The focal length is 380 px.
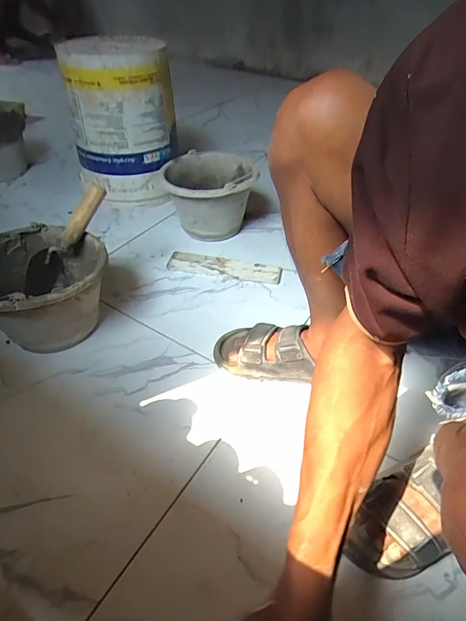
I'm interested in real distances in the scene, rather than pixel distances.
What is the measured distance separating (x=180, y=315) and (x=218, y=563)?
0.446m

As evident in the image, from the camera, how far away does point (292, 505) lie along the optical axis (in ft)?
1.712

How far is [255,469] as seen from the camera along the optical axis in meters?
0.554

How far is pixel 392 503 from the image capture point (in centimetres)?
47.9

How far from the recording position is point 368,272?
278 millimetres

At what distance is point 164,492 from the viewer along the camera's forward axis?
529 mm

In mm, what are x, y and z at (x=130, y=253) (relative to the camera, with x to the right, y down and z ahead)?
(-254, -142, 955)

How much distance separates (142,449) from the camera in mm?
579

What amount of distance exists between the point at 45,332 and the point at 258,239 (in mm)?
576

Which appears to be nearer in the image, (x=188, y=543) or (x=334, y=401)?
(x=334, y=401)

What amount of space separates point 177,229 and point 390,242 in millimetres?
852

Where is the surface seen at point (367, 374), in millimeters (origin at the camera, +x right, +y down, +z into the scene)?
(126, 59, 358)

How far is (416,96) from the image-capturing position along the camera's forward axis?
8.55 inches

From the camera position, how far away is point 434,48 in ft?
0.691

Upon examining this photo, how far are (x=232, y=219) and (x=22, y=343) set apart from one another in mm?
544

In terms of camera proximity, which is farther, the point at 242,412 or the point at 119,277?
the point at 119,277

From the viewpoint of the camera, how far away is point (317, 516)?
12.69 inches

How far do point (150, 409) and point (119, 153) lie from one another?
0.718 metres

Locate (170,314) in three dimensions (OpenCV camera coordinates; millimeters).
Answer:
(-130, 8, 791)

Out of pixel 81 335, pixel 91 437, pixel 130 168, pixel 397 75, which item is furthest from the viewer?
pixel 130 168

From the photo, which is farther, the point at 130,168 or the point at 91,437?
the point at 130,168

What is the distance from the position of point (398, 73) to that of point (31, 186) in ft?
4.097

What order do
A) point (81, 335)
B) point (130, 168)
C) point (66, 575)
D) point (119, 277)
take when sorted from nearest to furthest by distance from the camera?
1. point (66, 575)
2. point (81, 335)
3. point (119, 277)
4. point (130, 168)
